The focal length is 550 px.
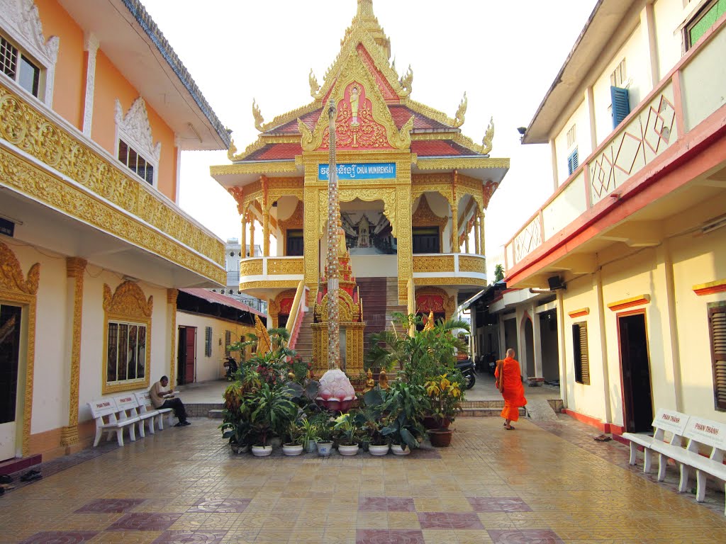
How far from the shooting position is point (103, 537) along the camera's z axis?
4191 millimetres

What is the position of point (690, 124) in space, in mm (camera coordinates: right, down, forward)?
(2611, -1179, 4379)

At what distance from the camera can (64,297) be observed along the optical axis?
754cm

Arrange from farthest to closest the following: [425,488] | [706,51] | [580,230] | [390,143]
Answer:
1. [390,143]
2. [580,230]
3. [425,488]
4. [706,51]

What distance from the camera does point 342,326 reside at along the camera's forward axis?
10969 millimetres

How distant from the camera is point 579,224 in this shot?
6.91 metres

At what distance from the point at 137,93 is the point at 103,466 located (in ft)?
20.0

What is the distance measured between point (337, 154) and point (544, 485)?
37.1 feet

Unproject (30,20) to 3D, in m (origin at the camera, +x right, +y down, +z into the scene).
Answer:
(-3.83, -2.90, 6.32)

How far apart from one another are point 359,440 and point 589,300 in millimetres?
4745

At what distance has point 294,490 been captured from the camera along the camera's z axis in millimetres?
5445

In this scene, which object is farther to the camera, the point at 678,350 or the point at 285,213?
the point at 285,213

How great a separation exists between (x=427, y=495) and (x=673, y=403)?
3242 mm

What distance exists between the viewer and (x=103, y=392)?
28.1ft

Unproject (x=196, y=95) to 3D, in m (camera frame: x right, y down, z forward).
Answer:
(-2.95, -3.14, 9.73)

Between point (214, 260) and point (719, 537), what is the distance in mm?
9324

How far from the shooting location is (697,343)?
5918 mm

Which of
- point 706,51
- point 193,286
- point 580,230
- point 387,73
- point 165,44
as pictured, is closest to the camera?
point 706,51

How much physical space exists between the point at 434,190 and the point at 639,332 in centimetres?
869

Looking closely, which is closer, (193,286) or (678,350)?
(678,350)

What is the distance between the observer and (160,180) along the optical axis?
10.5 metres

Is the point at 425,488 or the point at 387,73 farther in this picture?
the point at 387,73

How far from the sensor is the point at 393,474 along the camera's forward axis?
6.10 meters
